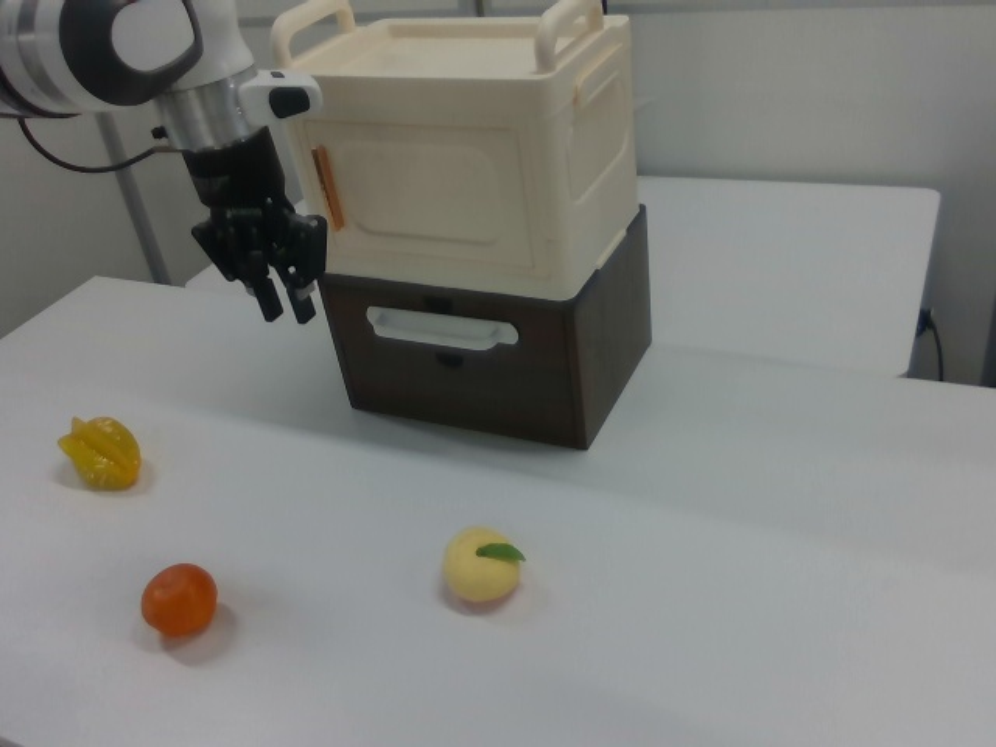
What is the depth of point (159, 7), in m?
0.665
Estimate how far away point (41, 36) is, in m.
0.639
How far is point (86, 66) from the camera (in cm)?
64.1
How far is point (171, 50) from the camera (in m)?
0.678
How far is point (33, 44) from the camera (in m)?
0.644
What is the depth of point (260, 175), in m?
0.791
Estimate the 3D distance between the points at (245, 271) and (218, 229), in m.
0.044
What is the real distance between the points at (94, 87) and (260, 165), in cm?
16.2
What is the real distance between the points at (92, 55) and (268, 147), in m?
0.179
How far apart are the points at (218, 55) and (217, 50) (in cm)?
0.4
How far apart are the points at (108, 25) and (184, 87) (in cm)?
10.9
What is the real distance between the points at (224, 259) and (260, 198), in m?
0.098
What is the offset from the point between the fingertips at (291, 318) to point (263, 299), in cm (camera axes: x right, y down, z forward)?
-2.4, -1.7, -1.1
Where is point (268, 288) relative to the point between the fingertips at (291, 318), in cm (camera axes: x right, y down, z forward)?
-2.1, -2.7, -0.6
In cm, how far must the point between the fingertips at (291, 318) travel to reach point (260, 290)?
3.9
